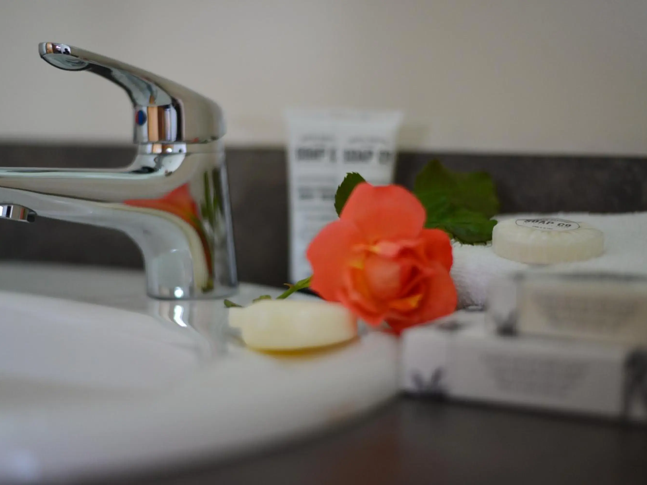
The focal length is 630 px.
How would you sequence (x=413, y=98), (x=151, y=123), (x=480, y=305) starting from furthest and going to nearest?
(x=413, y=98) > (x=151, y=123) > (x=480, y=305)

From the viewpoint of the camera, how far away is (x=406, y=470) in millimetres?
236

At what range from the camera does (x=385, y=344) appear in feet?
1.16

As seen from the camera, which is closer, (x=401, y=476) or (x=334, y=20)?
(x=401, y=476)

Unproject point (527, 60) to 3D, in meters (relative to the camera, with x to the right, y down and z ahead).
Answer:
(0.17, -0.15, 0.53)

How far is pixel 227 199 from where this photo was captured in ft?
1.70

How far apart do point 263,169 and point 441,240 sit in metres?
0.29

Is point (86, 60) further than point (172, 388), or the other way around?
point (86, 60)

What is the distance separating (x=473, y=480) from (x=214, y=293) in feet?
1.05

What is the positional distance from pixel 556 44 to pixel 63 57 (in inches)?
15.0

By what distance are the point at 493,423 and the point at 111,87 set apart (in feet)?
1.80

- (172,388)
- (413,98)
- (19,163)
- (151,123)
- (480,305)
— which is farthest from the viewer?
(19,163)

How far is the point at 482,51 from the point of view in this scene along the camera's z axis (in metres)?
0.54

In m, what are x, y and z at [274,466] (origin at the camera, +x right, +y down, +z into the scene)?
(-0.02, 0.09, 0.24)

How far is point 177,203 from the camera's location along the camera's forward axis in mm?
488

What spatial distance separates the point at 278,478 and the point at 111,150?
514mm

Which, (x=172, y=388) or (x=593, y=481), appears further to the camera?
(x=172, y=388)

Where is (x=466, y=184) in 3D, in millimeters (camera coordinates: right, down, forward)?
(116, -47, 510)

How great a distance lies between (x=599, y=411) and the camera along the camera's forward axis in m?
0.27

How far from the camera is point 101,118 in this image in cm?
67

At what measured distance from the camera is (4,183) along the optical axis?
17.1 inches

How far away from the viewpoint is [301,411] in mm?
273

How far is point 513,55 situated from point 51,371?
443 mm
